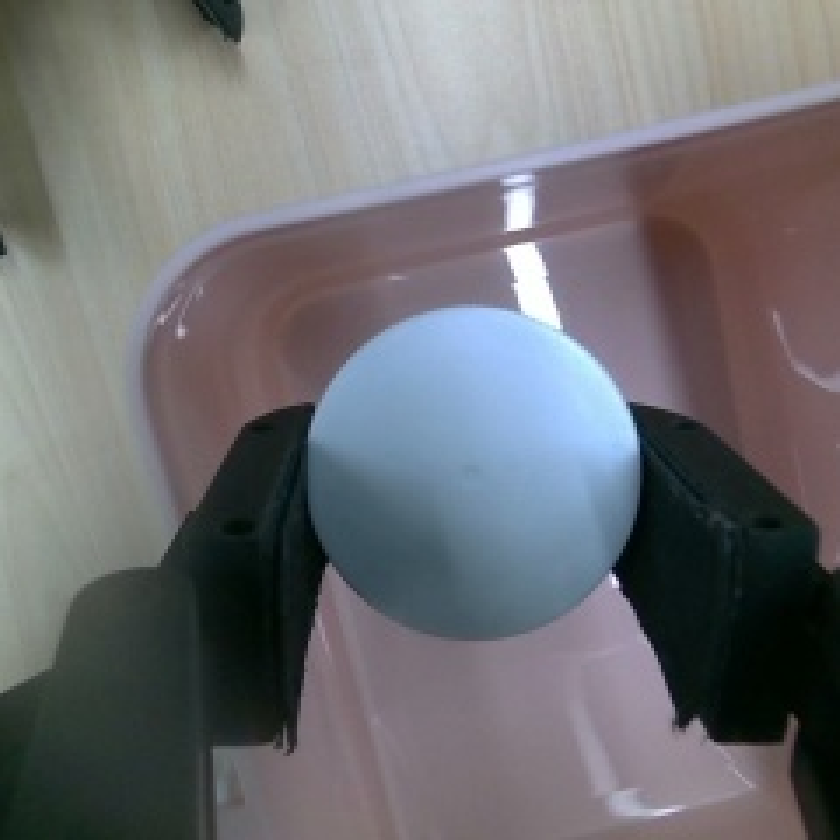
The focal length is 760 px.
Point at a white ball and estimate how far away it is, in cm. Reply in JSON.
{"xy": [474, 453], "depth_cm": 8.8}
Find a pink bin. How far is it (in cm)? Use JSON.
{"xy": [691, 229], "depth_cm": 24.2}
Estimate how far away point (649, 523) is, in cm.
8.9
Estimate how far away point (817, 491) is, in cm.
23.7
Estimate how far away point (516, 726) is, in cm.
26.3
